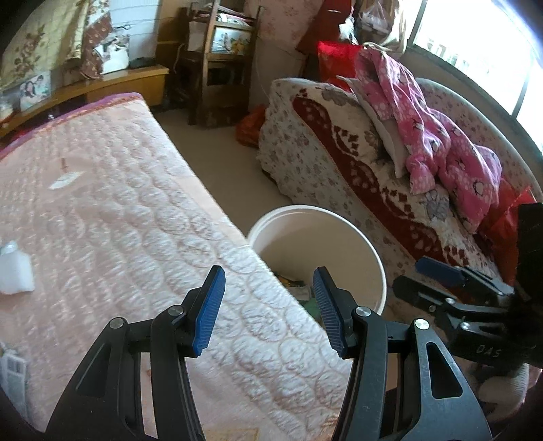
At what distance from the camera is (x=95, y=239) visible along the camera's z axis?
0.549 ft

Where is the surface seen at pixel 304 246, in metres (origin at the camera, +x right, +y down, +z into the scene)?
(0.081, 0.056, 0.474)

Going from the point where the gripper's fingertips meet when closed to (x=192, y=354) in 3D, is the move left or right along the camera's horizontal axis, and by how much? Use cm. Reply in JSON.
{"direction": "left", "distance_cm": 2.8}

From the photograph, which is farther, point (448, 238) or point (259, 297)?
point (448, 238)

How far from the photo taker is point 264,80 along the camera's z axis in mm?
1244

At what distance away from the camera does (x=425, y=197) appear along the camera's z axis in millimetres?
491

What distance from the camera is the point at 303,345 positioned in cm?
15.9

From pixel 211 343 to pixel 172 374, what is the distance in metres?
0.113

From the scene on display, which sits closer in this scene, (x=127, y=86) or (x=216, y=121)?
(x=127, y=86)

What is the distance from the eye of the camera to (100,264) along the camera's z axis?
0.154 metres

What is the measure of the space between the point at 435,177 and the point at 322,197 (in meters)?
0.440

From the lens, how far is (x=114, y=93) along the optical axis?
2.636ft

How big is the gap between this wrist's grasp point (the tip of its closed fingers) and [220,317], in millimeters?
69

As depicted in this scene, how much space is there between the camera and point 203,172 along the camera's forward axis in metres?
0.966

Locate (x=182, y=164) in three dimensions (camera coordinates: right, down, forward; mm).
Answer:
(-127, -83, 279)

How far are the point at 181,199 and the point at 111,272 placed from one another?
0.117 meters

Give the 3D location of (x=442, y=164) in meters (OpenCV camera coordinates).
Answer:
(0.604, -0.199, 0.521)

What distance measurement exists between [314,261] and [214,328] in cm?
37.9

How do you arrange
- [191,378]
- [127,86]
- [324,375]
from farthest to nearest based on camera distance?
[127,86] → [324,375] → [191,378]

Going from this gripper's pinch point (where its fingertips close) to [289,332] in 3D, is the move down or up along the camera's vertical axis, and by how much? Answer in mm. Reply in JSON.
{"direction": "down", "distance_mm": 63}

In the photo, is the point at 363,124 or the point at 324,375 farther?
the point at 363,124

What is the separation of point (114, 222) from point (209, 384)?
0.190 metres

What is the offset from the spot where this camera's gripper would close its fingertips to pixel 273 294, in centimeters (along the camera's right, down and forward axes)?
(0.4, 3.4, 5.7)

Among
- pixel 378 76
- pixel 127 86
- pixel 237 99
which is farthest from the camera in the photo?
pixel 237 99

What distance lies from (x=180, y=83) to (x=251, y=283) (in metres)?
1.622

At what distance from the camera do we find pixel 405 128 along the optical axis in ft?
1.553

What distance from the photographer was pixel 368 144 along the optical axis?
562 millimetres
